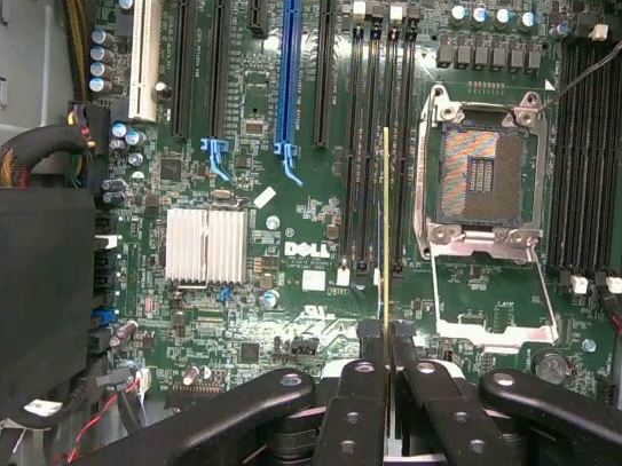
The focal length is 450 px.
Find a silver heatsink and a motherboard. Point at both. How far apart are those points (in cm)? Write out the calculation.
Silver heatsink: at (206, 243), depth: about 26.1 cm
Motherboard: at (286, 204), depth: about 26.7 cm
Difference across the image: about 5.1 cm
Depth difference = 26.7 - 26.1 = 0.6 cm
Distance = sqrt(difference across the image^2 + depth difference^2) = sqrt(5.1^2 + 0.6^2) = 5.1 cm
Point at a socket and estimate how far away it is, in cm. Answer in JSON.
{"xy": [480, 174], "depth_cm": 26.8}
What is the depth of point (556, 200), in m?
0.267
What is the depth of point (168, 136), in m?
0.265
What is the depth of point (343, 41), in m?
0.264
